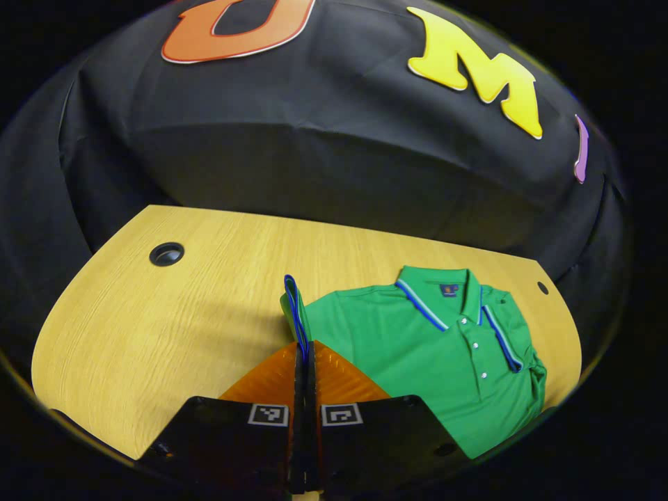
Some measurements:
- Depth reading at point (170,281), in millimeters? Answer in JSON.
- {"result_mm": 196}
- Which is farther out, point (169,274) or point (384,131)? Answer in JSON.
- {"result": "point (384,131)"}
- Point (390,352) or point (211,214): which one is nearer the camera? Answer in JSON.
- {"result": "point (390,352)"}
- what depth is point (399,406) at
[millimeters] Answer in JSON.
- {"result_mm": 62}
- What's the camera depth reading for point (188,112), in millimeters? Answer in JSON.
- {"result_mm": 221}
- What's the length of the vector from point (170,281) to point (390,352), in millimeters? Answer in JSON.
- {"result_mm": 255}
- Find the real distance, not the image one, between point (211,214) and point (169,274). [millimeters] Answer in JSON.
- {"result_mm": 161}
- Point (399,406) and point (188,112): distance, in millimeters? Answer in JSON.
- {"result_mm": 424}
